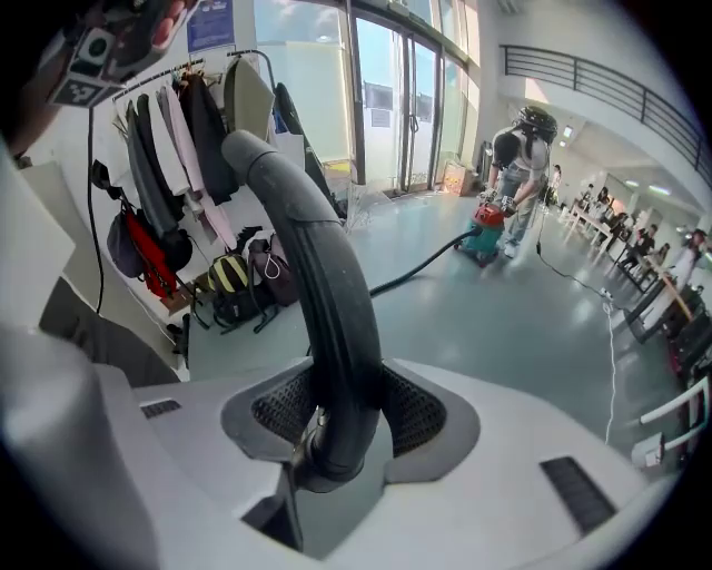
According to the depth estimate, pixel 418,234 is 163cm from the camera.
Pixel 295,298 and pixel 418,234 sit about 133cm from each other.
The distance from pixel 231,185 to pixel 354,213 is 126cm.
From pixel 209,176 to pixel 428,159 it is 303cm.
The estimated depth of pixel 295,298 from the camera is 108cm.
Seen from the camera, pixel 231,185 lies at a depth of 68cm.
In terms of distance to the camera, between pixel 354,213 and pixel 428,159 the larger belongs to pixel 428,159.
